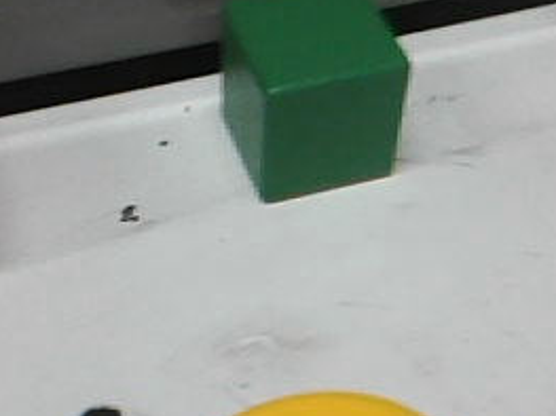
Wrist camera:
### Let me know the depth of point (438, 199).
Approximately 35.2 centimetres

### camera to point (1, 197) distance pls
Approximately 34.6 centimetres

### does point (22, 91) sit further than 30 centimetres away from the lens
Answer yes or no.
Yes

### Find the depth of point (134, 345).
Approximately 30.7 centimetres

